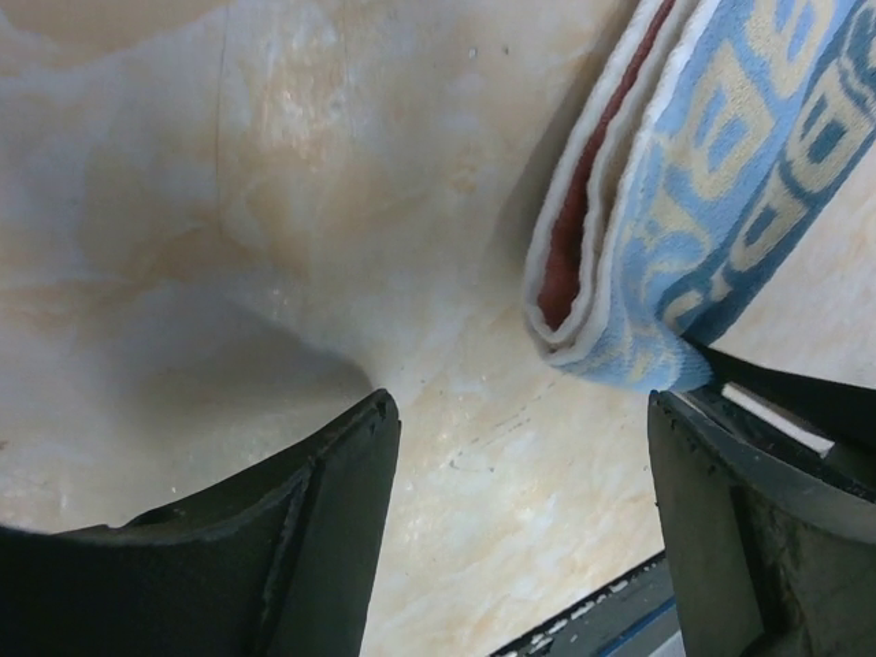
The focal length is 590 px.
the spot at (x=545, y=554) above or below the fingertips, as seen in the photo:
below
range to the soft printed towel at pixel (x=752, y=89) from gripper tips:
11.5 cm
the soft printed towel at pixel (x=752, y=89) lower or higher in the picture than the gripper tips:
higher
